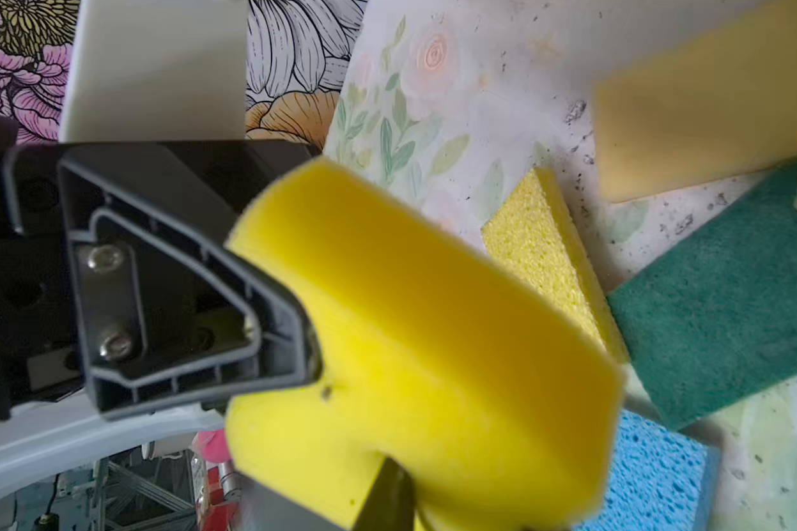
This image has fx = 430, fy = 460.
Operator: How big is the gap between the gripper tips and the green sponge at <777, 289>, in inches? Format: JSON
Robot: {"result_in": 6.6}
